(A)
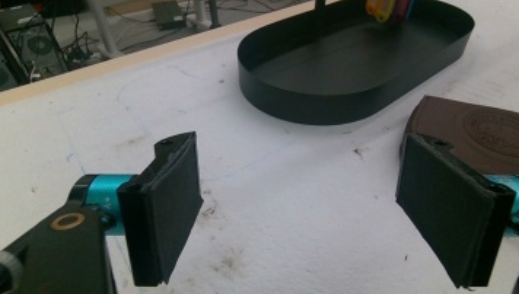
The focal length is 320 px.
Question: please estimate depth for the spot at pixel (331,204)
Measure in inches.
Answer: 8.0 inches

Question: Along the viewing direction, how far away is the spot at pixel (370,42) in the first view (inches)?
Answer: 14.7 inches

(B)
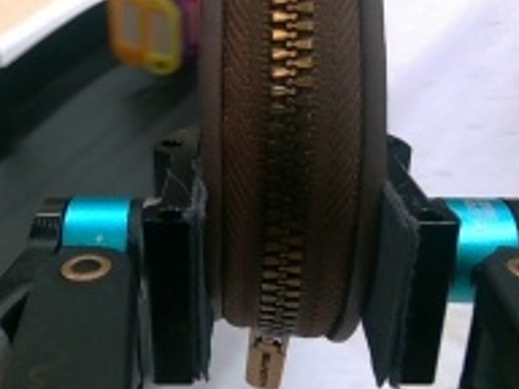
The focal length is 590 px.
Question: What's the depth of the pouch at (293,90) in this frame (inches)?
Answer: 3.5 inches

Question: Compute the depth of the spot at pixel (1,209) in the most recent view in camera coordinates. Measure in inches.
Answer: 10.7 inches

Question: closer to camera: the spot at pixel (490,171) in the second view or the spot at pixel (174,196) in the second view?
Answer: the spot at pixel (174,196) in the second view

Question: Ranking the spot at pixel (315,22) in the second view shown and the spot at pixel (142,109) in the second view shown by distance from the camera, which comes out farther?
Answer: the spot at pixel (142,109) in the second view shown

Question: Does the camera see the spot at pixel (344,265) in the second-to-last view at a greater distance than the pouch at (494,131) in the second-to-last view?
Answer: no

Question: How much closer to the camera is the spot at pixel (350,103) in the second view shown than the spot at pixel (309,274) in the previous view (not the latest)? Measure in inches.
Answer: 3.2 inches

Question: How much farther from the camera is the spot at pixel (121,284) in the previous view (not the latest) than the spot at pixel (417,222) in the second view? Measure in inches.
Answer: 3.6 inches

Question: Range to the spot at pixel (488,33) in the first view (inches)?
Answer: 15.3 inches

